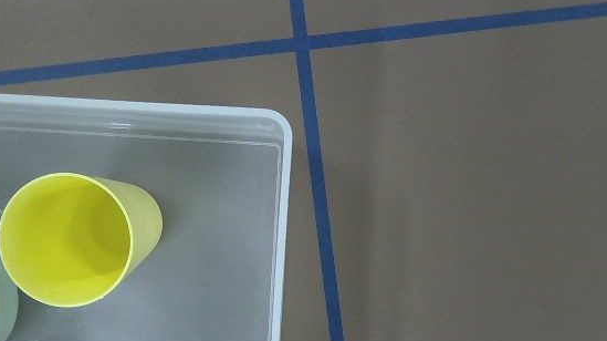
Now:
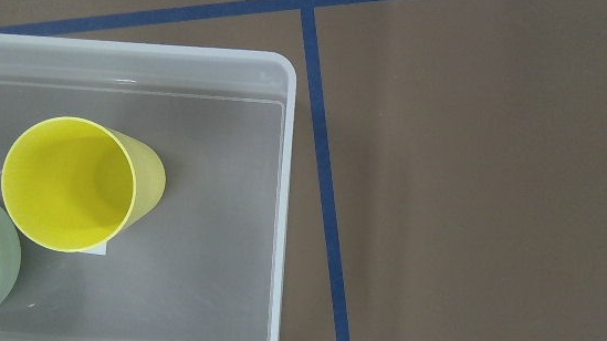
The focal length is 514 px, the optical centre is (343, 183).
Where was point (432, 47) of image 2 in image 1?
[428, 88]
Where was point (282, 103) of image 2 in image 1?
[279, 146]
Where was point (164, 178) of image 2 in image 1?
[161, 222]
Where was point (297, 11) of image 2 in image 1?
[293, 54]
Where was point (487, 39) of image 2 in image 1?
[482, 79]
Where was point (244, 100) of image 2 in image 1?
[241, 143]
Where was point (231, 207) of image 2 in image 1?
[229, 250]
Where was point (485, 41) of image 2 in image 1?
[481, 82]
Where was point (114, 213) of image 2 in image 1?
[112, 258]
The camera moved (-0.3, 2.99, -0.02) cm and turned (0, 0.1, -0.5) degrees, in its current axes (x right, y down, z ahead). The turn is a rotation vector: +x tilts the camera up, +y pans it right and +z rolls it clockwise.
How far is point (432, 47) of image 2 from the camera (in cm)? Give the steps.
Same point in image 1: (428, 88)
Lens distortion: small
Without the rotation = (428, 88) rotated by (0, -0.1, 0.5) degrees = (428, 89)
Parallax in y = 89 − 47 = 42 px
Pixels from centre = 89 − 183 = -94 px
Depth = (focal length × move down − pixels from centre × move ahead) ÷ parallax = (514 × 2.99 − (-94) × (-0.02)) ÷ 42 = (1536.86 − 1.88) ÷ 42 = 1534.98 ÷ 42 = 36.5 cm
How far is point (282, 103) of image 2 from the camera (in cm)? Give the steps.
Same point in image 1: (279, 146)
Lens distortion: small
Without the rotation = (279, 146) rotated by (0, -0.1, 0.5) degrees = (278, 145)
Parallax in y = 145 − 103 = 42 px
Pixels from centre = 145 − 183 = -38 px
Depth = (focal length × move down − pixels from centre × move ahead) ÷ parallax = (514 × 2.99 − (-38) × (-0.02)) ÷ 42 = (1536.86 − 0.76) ÷ 42 = 1536.1 ÷ 42 = 36.6 cm
